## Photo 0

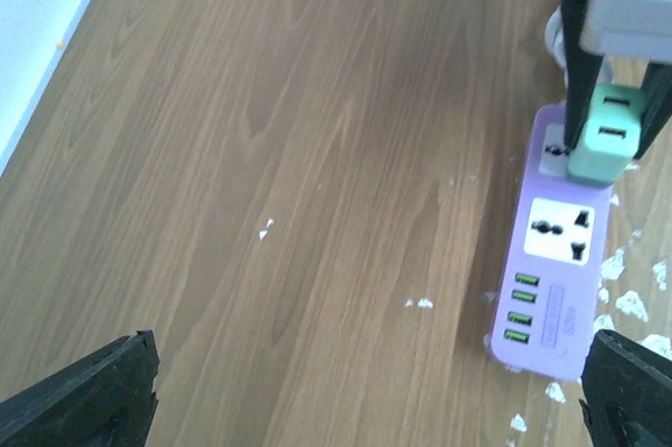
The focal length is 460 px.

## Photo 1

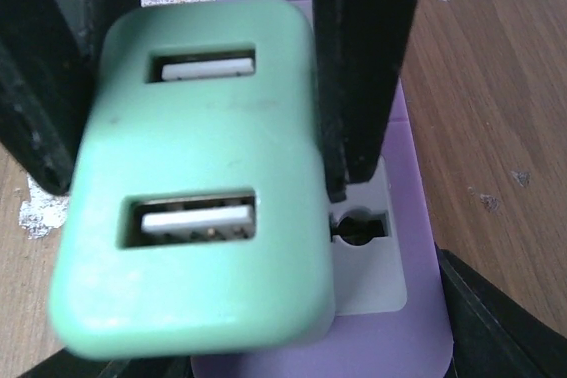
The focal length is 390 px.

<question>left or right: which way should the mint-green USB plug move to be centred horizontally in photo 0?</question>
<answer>Left</answer>
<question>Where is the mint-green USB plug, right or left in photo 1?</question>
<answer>Left</answer>
